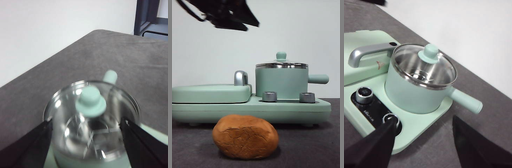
Q: Sideways move to line up with the steamer located at (414, 92), please.
a: 2.1 cm right
b: 2.1 cm left
A: b
Q: What forward distance along the approach axis separates the fingertips from the steamer located at (414, 92)?
a: 36.1 cm
b: 18.7 cm
A: b
